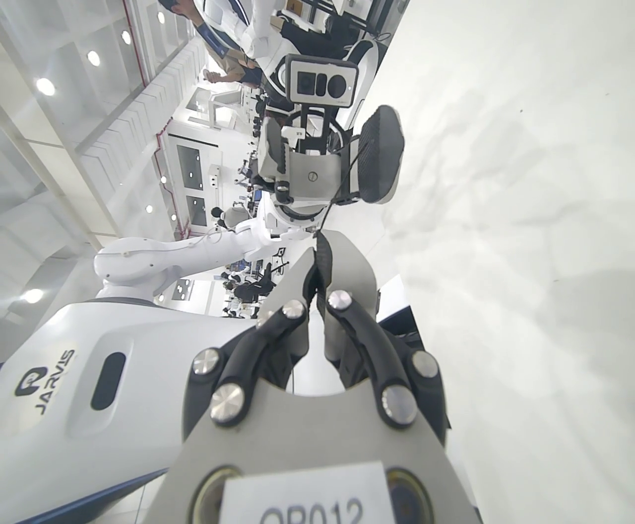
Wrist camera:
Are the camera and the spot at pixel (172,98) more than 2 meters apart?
yes
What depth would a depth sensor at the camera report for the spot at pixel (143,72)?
Estimated at 4.0 meters.
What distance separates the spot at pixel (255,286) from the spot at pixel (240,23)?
Looks like 2.6 meters.
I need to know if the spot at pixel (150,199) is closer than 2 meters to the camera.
no
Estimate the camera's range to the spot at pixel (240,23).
1.1 meters or so.
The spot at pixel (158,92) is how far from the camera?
Close to 4.1 meters.
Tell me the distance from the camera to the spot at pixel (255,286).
Somewhere near 3.0 meters.
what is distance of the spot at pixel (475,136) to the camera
Roughly 0.2 meters.
